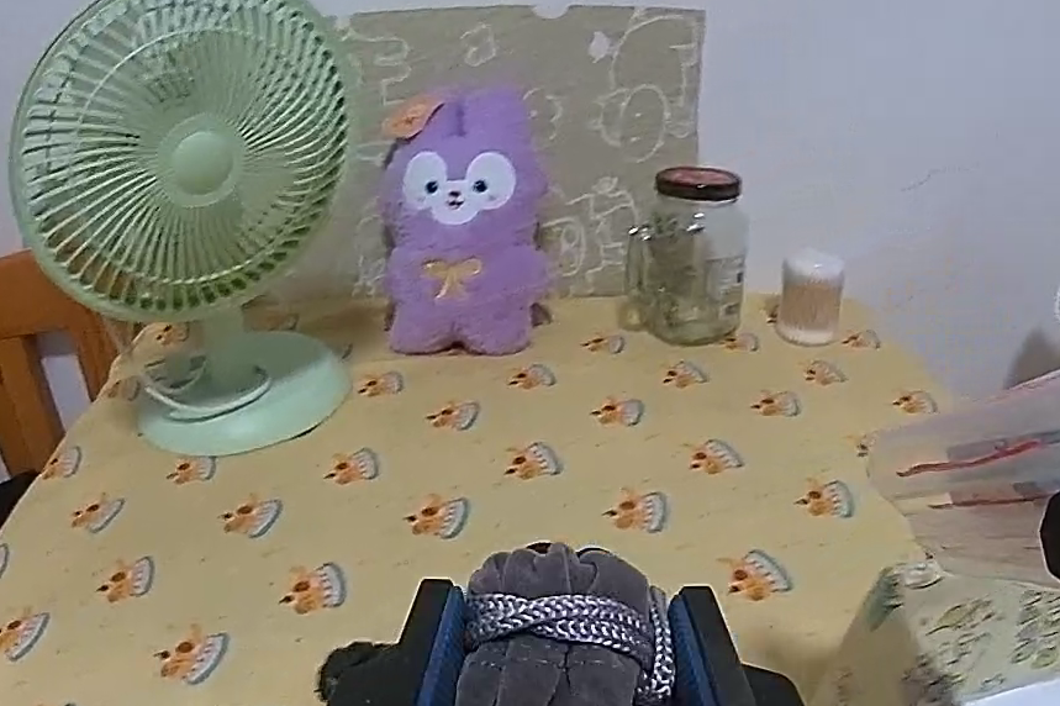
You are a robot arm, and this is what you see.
Query: Camera-frame coordinates of the purple plush bunny (x right, y up, z backward), in centimeters?
Result: [-7.5, 13.8, -58.1]
Query: Hey, could you tell me where the green desk fan sits relative to the gripper camera? Give me x, y, z in centimeters, with the axes defined as x right, y up, z backward.
Result: [-20.0, 11.9, -36.5]
